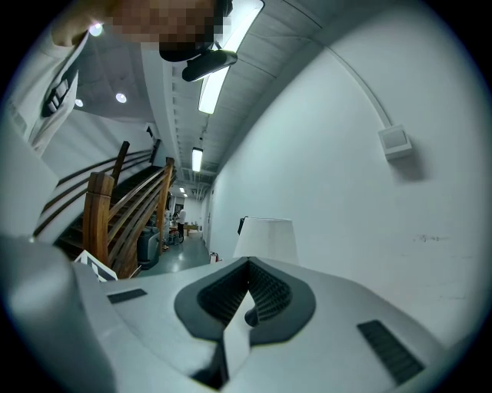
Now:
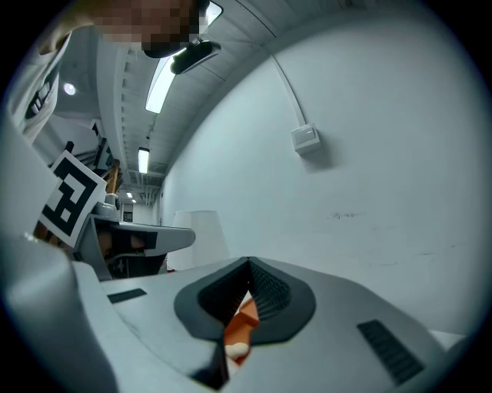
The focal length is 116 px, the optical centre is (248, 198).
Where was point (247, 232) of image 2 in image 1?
[315, 246]
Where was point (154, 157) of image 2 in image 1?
[207, 157]
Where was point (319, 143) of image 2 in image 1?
[411, 149]
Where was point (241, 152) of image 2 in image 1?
[309, 152]
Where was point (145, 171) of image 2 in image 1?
[198, 169]
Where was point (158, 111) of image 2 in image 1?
[211, 112]
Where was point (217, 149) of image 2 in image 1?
[278, 149]
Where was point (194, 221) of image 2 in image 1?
[272, 232]
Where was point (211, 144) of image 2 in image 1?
[269, 144]
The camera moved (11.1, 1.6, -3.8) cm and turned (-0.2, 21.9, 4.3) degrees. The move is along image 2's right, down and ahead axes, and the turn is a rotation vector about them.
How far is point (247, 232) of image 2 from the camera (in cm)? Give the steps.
In image 1: (315, 246)
Lens distortion: too large to triangulate
Estimated depth ≈ 51.9 cm
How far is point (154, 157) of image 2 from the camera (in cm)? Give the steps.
In image 1: (207, 157)
Lens distortion: too large to triangulate
Estimated depth ≈ 227.9 cm
